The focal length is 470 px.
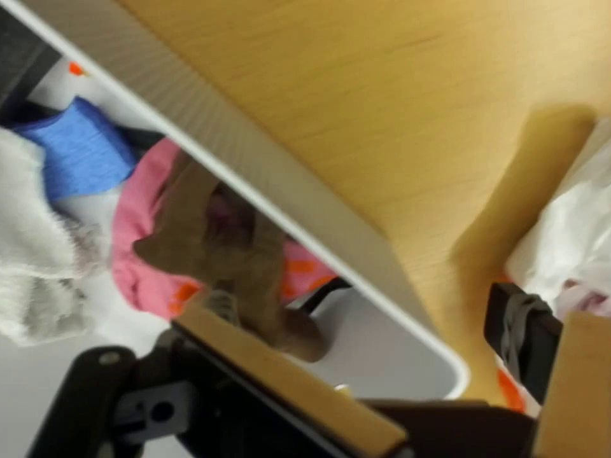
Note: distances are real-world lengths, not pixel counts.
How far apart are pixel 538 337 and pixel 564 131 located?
29.0cm

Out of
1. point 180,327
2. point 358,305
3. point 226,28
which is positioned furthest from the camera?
point 358,305

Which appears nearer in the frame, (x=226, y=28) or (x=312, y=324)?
(x=226, y=28)

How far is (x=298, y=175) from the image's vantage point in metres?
0.339

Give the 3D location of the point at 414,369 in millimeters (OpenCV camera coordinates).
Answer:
(77, 101, 341)

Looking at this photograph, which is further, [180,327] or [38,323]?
[38,323]

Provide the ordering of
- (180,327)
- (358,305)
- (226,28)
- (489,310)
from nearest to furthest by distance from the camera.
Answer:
(180,327) → (489,310) → (226,28) → (358,305)

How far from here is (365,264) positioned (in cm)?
28.0

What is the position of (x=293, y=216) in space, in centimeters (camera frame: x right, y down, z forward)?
(-0.6, -0.7, 24.7)

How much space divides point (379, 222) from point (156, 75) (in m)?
0.224

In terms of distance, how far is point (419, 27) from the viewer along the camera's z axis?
0.332 metres

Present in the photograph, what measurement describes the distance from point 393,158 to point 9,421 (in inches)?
15.77

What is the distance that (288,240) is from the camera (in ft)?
1.197

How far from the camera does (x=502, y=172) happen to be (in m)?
0.388

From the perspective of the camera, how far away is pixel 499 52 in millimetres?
342

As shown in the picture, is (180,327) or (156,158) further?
(156,158)

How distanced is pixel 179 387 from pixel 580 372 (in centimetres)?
8.6

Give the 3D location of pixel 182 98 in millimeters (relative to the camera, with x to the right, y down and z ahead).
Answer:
(-72, -76, 270)

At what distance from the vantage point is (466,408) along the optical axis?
97mm

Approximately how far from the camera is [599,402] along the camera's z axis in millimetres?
91

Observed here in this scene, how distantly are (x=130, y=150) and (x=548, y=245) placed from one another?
1.109ft

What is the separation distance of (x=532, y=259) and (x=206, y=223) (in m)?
0.266

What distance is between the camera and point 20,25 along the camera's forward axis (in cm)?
30.4
